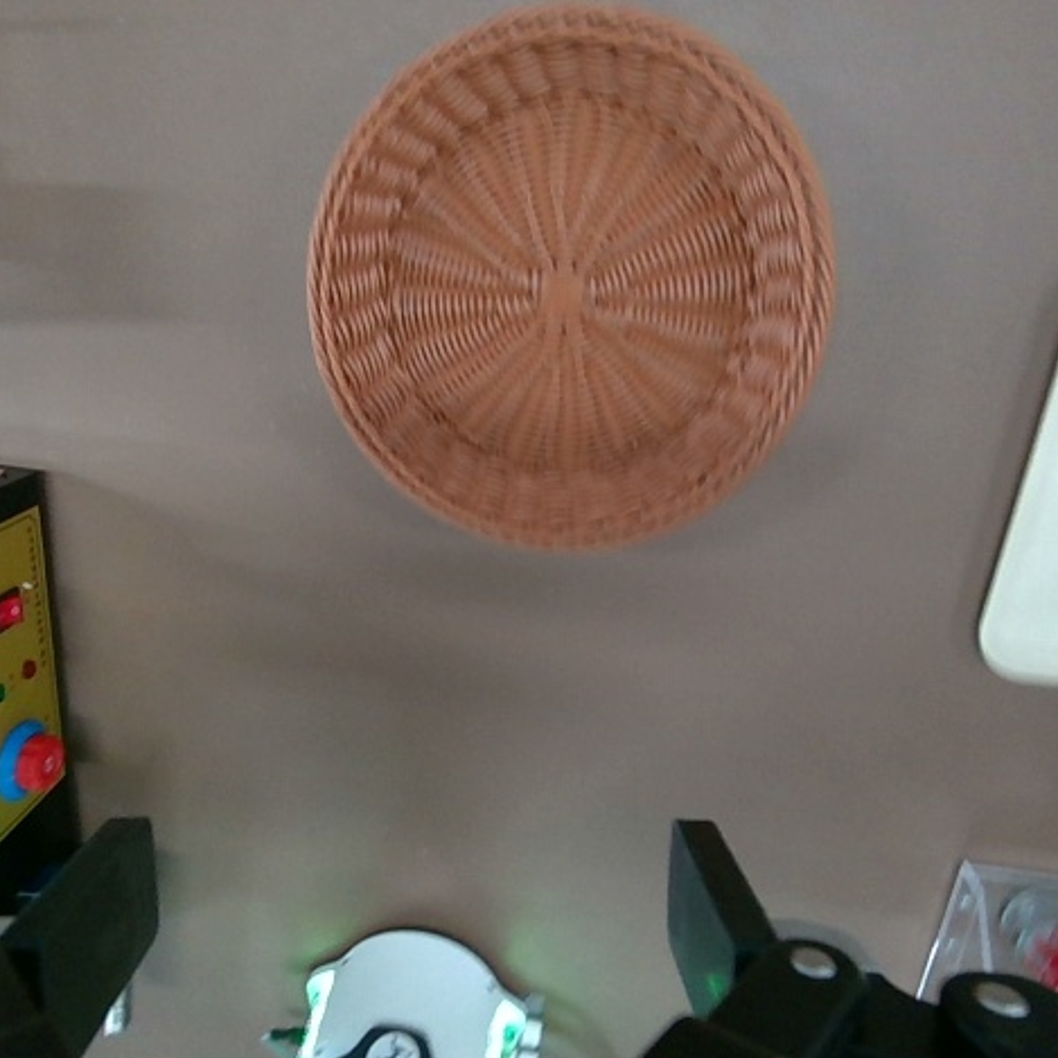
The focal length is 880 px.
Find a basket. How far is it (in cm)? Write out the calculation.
Position in the image: (571, 260)
Endpoints: (309, 257), (831, 297)
Apparent size = √((831 − 309)² + (297 − 257)²) = 524 px
True size ≈ 29.0 cm
Depth = focal length × true size / apparent size = 880 × 29.0 / 524 = 48.7 cm
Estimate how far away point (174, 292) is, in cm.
57.1
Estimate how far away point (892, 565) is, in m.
0.57
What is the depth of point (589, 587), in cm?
60.5
